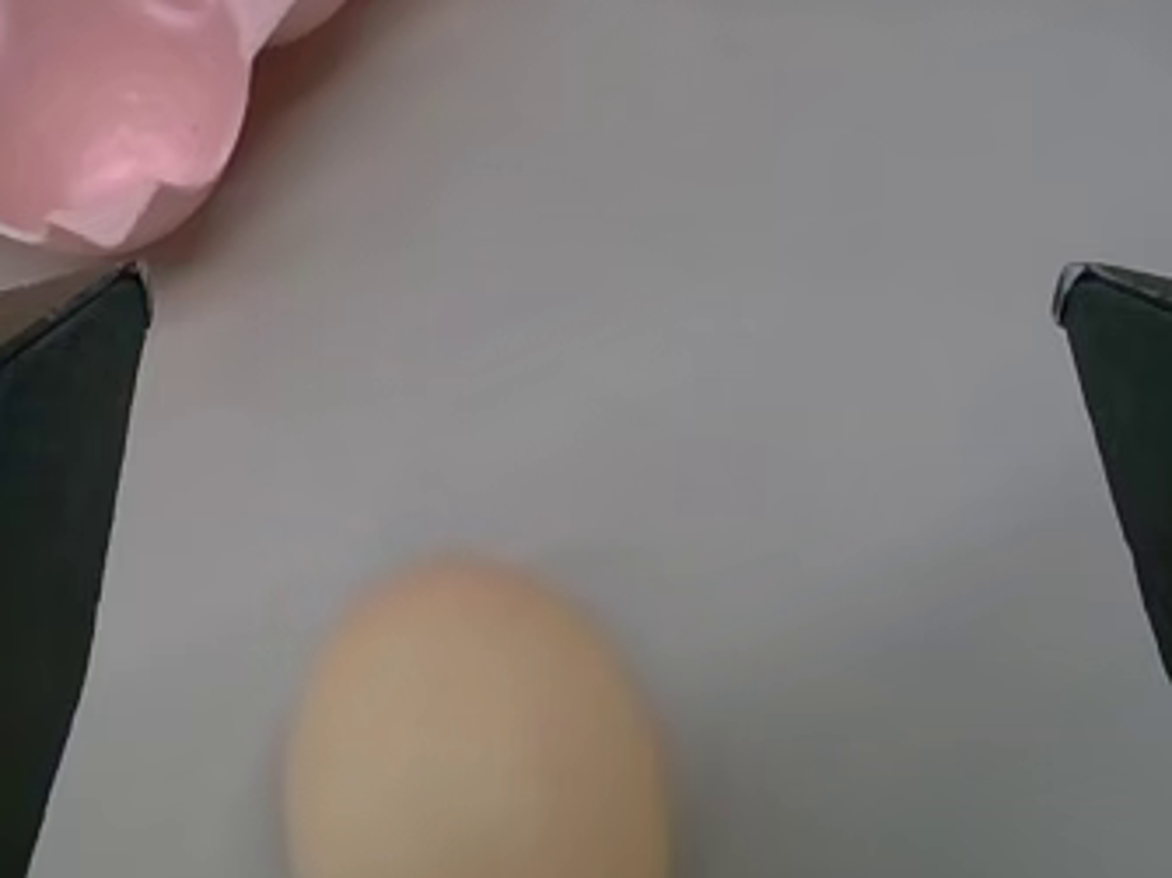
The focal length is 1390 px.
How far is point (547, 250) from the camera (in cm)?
21.0
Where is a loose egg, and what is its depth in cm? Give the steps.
Pixel: (474, 809)
Opposite edges: (285, 802), (669, 802)
Size in the image = 669 − 285 = 384 px
Real size ≈ 3.8 cm
Distance = focal length × real size ÷ size in the image = 1390 × 3.8 ÷ 384 = 13.8 cm
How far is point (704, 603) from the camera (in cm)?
16.8
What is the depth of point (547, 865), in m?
0.13
